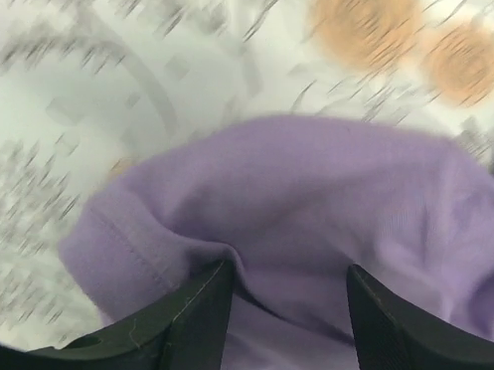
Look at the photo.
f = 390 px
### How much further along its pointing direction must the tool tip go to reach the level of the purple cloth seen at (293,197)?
approx. 19 mm

